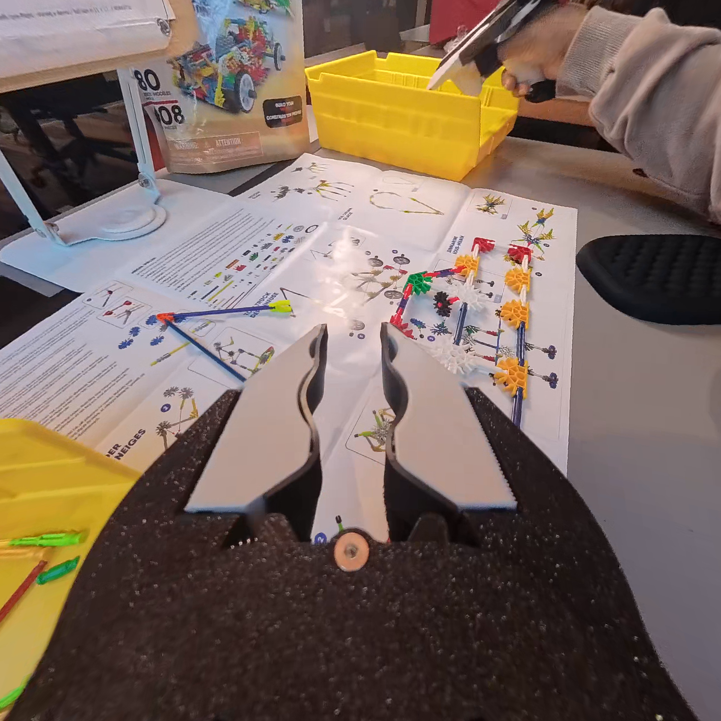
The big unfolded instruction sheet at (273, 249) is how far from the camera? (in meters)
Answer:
0.350 meters
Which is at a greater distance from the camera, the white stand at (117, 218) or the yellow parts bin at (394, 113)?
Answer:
The yellow parts bin
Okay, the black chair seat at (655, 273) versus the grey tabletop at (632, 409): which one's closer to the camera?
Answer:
The grey tabletop
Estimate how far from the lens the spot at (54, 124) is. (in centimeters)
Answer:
206.1 centimeters
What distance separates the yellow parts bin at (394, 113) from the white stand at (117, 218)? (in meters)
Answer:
0.395 meters
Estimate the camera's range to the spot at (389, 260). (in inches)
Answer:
13.3 inches
